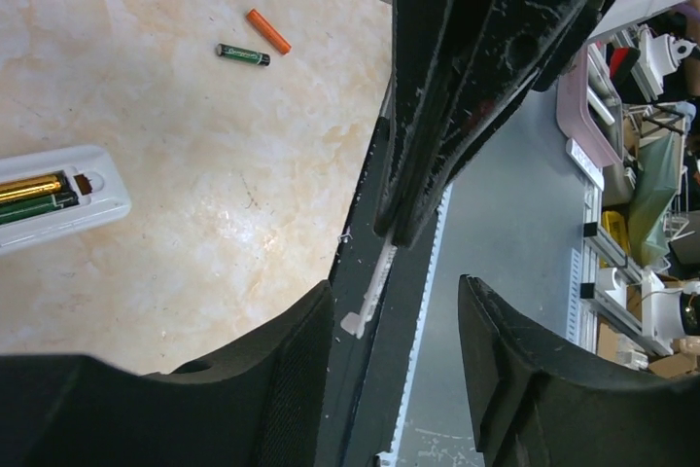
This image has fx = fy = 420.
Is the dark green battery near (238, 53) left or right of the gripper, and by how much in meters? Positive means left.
0.135
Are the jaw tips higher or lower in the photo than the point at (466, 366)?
Higher
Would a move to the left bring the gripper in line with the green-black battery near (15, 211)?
Yes
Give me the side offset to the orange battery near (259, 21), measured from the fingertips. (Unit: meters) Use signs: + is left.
0.124
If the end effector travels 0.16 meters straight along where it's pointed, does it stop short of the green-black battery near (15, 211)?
No
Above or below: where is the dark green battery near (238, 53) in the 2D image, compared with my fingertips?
Above
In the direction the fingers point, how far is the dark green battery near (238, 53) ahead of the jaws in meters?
0.253
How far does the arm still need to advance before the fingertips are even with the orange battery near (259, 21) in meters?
0.292
